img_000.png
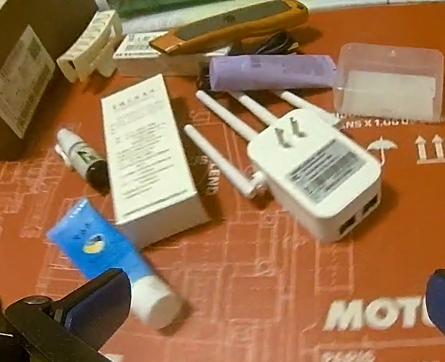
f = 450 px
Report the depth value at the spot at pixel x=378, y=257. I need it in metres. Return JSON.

{"result_m": 0.279}

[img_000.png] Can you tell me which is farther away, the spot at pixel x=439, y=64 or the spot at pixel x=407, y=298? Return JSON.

{"result": "spot at pixel x=439, y=64"}

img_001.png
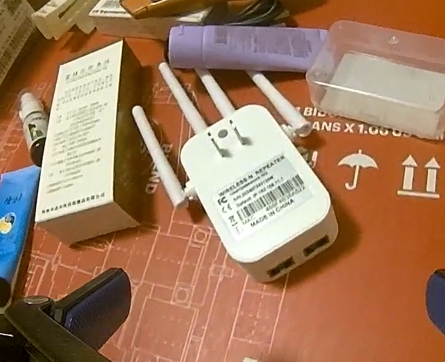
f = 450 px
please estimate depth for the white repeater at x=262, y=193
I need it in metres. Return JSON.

{"result_m": 0.229}

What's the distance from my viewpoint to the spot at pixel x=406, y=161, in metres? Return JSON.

{"result_m": 0.247}

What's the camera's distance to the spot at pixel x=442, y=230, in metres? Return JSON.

{"result_m": 0.219}

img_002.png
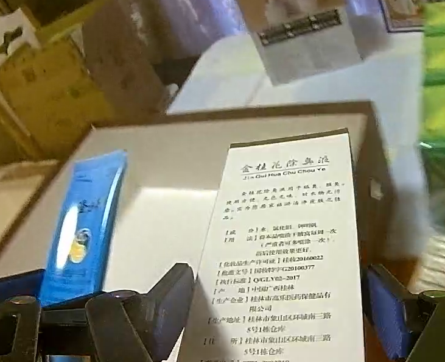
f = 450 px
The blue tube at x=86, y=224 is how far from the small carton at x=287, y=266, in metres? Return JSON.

{"result_m": 0.131}

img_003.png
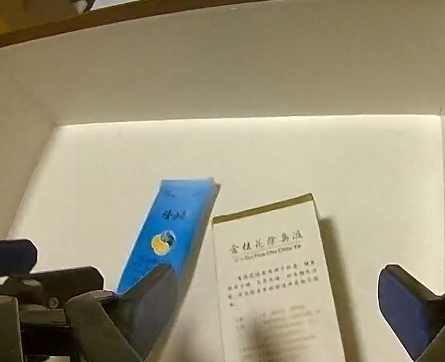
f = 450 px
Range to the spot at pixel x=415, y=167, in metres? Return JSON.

{"result_m": 0.270}

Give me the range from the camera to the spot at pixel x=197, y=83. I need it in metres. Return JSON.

{"result_m": 0.315}

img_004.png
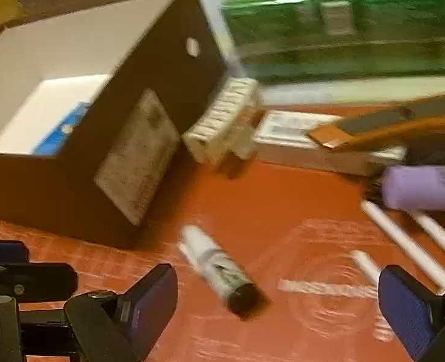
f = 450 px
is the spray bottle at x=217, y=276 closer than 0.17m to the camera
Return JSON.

{"result": false}

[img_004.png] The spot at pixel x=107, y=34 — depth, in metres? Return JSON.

{"result_m": 0.538}

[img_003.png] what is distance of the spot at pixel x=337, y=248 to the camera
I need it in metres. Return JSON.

{"result_m": 0.263}

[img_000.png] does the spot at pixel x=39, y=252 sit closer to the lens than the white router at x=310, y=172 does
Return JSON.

{"result": false}

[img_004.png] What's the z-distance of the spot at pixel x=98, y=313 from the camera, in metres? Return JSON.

{"result_m": 0.090}

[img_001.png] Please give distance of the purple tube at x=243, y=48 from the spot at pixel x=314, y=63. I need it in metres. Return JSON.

{"result_m": 0.049}

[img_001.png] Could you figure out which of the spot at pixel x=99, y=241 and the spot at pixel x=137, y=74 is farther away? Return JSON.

{"result": "spot at pixel x=137, y=74"}

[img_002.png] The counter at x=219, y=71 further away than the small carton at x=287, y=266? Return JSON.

{"result": true}

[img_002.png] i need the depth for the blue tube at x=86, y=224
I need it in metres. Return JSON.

{"result_m": 0.228}

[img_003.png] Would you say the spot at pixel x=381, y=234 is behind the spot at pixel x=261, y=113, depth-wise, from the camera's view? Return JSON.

{"result": false}

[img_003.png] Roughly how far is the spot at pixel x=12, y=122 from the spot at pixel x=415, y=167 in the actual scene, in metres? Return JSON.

{"result_m": 0.322}

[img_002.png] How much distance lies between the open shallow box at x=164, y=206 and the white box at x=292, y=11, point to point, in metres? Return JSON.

{"result_m": 0.294}

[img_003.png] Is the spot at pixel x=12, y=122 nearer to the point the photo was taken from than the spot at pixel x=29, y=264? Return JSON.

{"result": false}

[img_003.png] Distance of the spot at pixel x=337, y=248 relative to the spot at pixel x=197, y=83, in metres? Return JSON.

{"result_m": 0.148}

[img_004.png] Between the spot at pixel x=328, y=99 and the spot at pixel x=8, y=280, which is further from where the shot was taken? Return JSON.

{"result": "spot at pixel x=328, y=99"}

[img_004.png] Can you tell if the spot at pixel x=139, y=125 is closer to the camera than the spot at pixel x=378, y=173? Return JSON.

{"result": false}

